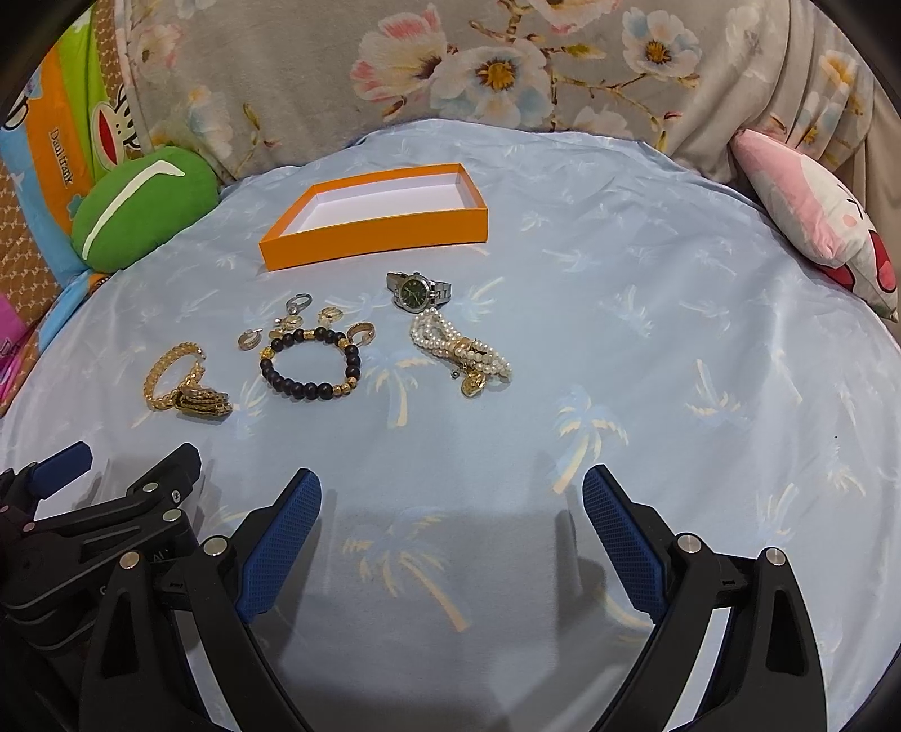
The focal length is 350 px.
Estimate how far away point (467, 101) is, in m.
0.48
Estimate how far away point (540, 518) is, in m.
0.12
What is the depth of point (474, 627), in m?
0.10
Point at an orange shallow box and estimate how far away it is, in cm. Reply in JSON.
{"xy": [429, 194], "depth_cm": 39.5}
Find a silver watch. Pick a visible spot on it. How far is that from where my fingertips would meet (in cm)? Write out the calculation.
Where the fingertips would meet: at (455, 474), depth ≈ 12.9 cm
Silver watch: at (417, 293), depth ≈ 21.5 cm
Forward = object depth - fingertip depth = 21.5 - 12.9 = 8.6 cm
Right of the fingertips ≈ -2.3 cm
Down from the fingertips ≈ -9.0 cm
Straight-line distance = √(forward² + right² + down²) = √(8.6² + (-2.3)² + (-9.0)²) = 12.7 cm
